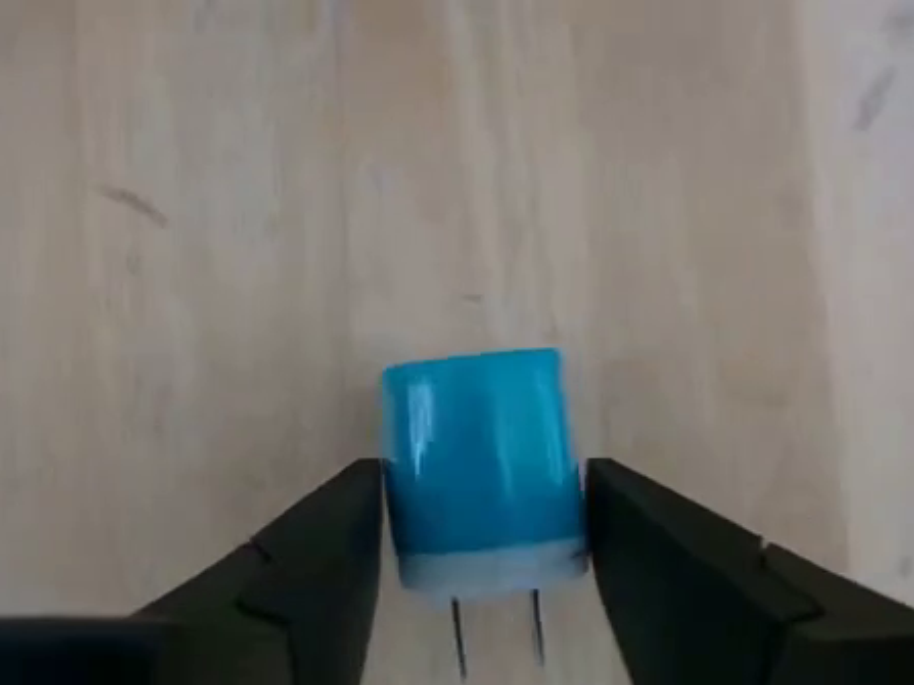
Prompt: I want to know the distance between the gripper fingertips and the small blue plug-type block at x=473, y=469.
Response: 0.6 inches.

